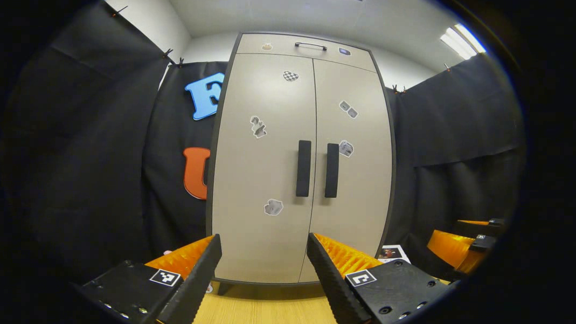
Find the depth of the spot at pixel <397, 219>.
37.5 inches.
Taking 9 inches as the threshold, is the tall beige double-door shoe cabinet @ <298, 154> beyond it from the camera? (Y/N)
Y.
